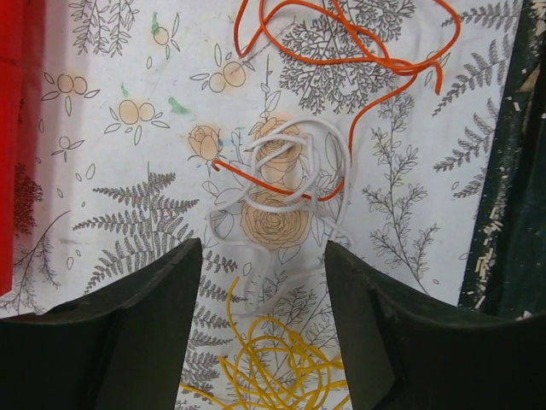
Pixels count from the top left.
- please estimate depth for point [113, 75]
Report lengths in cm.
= 17.6
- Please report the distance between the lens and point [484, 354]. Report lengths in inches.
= 1.8
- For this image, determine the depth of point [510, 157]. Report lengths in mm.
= 190
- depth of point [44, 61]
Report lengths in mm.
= 176
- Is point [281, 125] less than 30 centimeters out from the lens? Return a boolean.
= True
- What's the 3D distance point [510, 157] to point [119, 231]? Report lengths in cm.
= 23.1
